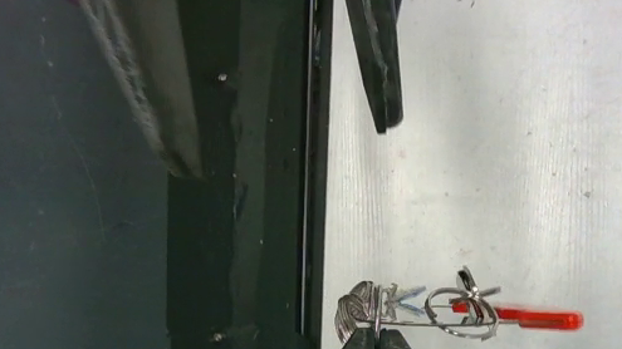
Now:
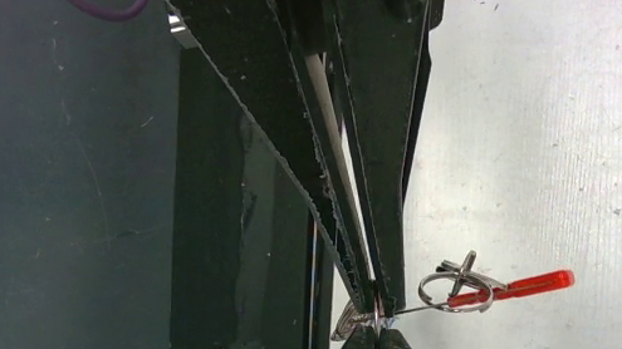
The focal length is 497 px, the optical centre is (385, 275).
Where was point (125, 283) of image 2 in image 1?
[120, 273]
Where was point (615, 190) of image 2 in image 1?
[585, 174]
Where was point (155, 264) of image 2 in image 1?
[150, 253]
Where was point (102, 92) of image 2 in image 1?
[93, 87]
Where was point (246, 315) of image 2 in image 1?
[241, 300]
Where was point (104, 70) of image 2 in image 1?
[95, 66]
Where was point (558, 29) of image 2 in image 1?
[530, 24]
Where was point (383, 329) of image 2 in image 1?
on the gripper
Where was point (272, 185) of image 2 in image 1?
[262, 175]
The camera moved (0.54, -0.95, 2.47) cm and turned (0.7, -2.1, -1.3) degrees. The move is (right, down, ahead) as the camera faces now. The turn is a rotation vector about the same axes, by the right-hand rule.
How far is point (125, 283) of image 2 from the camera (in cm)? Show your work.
In image 1: (120, 273)
Lens distortion: small
With the camera's turn undone = (120, 273) rotated by (-0.7, 2.1, 1.3) degrees = (143, 273)
Disparity in x = 143 - 125 = 18 px
Pixels from centre = 143 - 385 = -242 px
Depth = (focal length * move right - pixels from centre * move ahead) / disparity = (497 * 0.54 - (-242) * 2.47) / 18 = (268.38 - (-597.74)) / 18 = 866.12 / 18 = 48.1 cm
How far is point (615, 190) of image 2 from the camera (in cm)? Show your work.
In image 1: (585, 174)
Lens distortion: small
With the camera's turn undone = (585, 174) rotated by (-0.7, 2.1, 1.3) degrees = (608, 184)
Disparity in x = 608 - 615 = -7 px, too small to triangulate
Depth by eye ~ 37.1 cm
